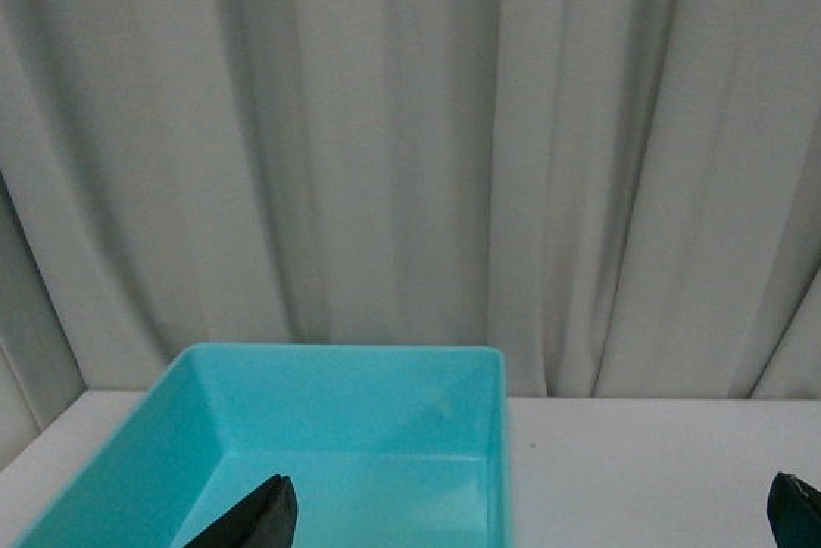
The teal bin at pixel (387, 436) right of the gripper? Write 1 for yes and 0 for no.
0
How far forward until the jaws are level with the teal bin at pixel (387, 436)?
30.1 centimeters
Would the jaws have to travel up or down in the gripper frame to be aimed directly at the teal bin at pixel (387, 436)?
down
